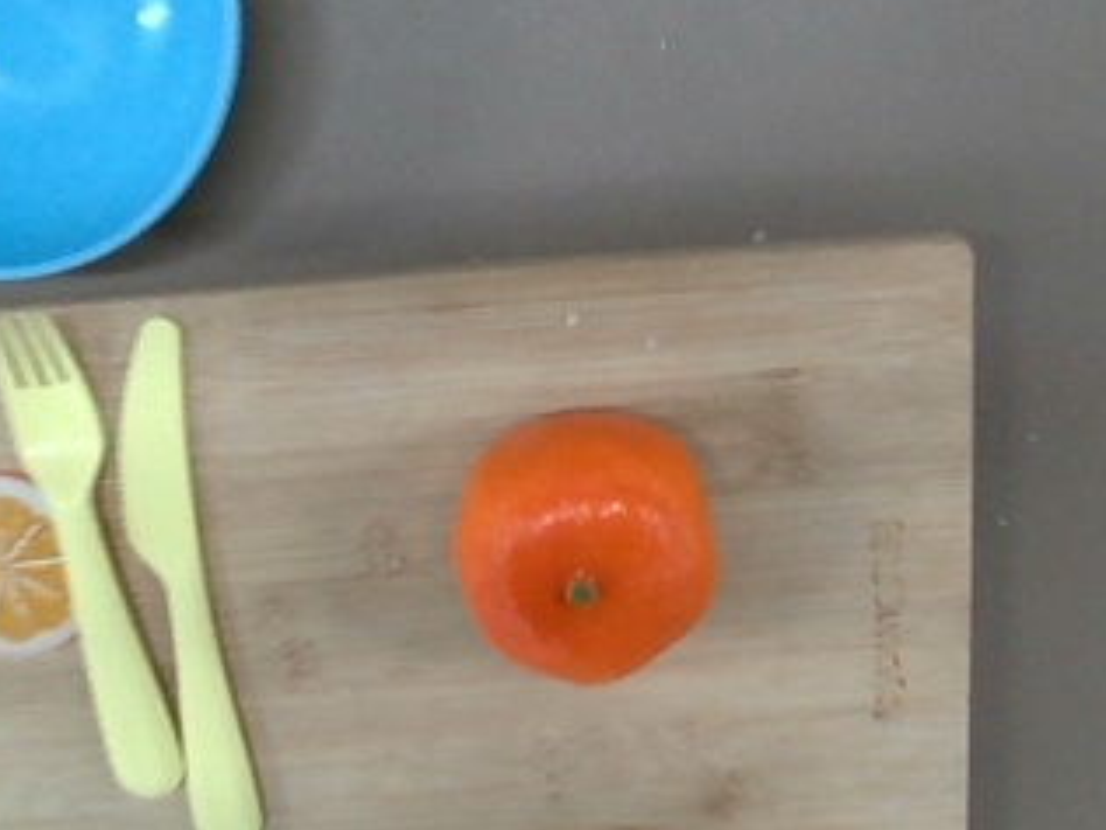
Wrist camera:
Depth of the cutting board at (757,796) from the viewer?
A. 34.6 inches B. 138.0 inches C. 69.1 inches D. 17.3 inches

D.

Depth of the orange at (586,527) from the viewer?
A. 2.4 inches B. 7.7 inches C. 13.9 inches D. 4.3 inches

C.

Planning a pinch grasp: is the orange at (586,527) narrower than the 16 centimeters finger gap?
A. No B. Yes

B.

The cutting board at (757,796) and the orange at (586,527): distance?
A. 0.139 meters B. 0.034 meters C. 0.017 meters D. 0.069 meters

A.

